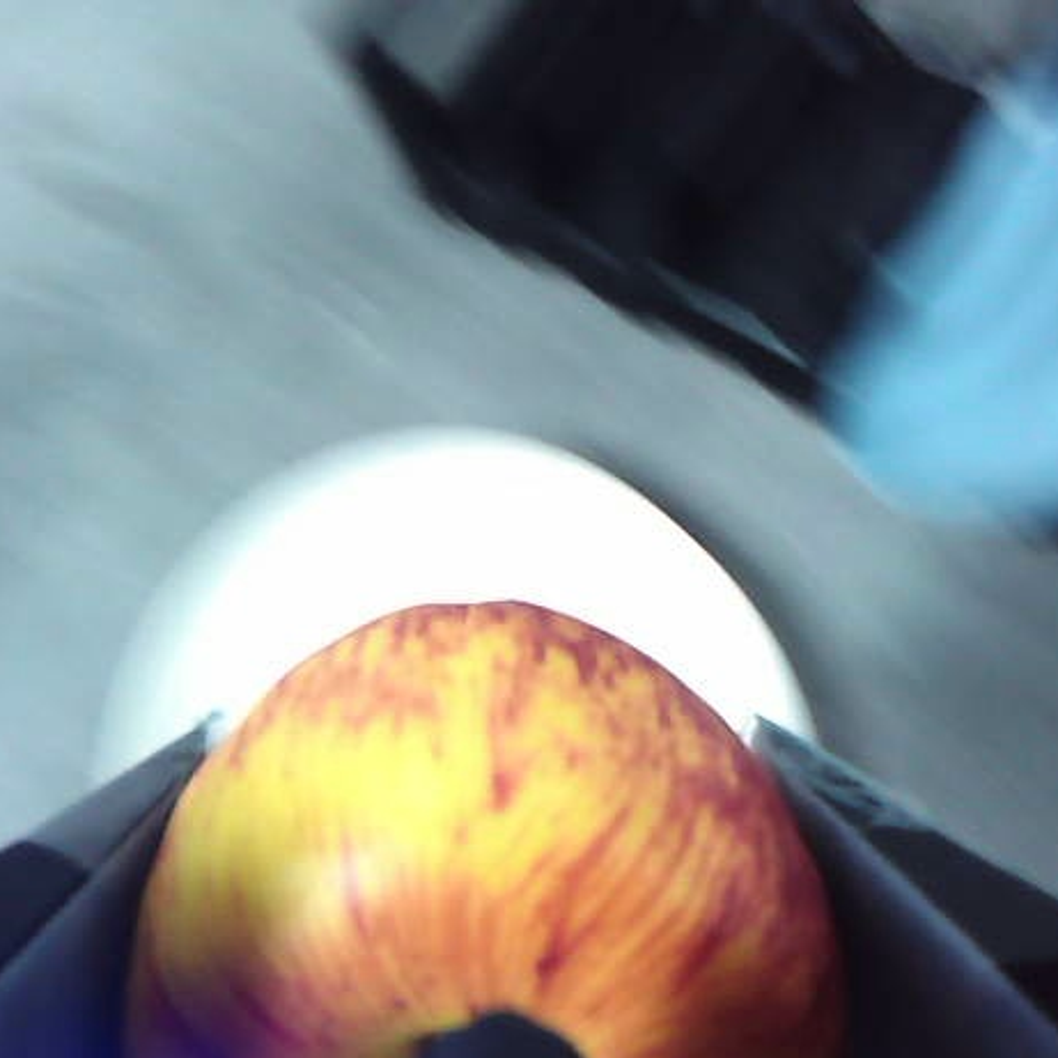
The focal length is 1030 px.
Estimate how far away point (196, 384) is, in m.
0.373
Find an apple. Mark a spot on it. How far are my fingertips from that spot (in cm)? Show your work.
Where the fingertips would meet: at (485, 747), depth ≈ 13.4 cm
Apple: at (480, 813), depth ≈ 8.2 cm
Forward = object depth − fingertip depth = 8.2 − 13.4 = -5.2 cm
Right of the fingertips ≈ 0.0 cm
Down from the fingertips ≈ -0.5 cm
Total distance = √(forward² + right² + down²) = √((-5.2)² + 0.0² + (-0.5)²) = 5.2 cm
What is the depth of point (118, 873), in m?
0.098
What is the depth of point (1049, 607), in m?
0.275
